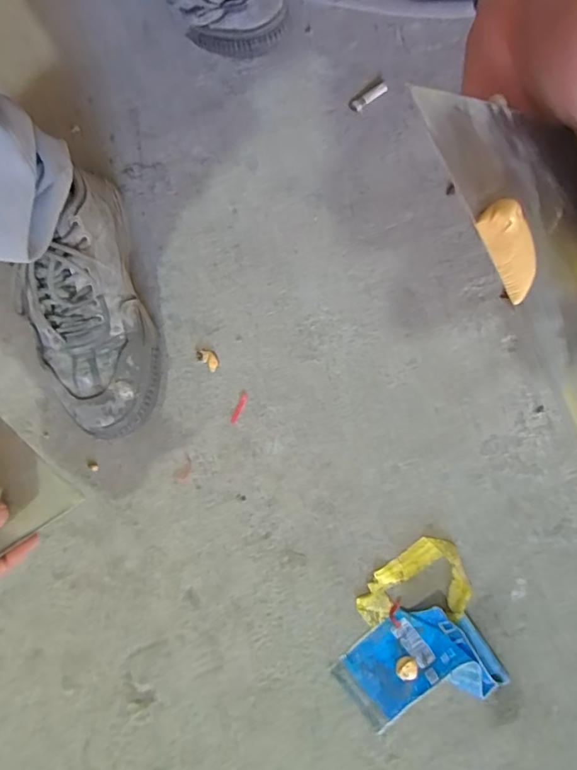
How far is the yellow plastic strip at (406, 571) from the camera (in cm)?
43.3
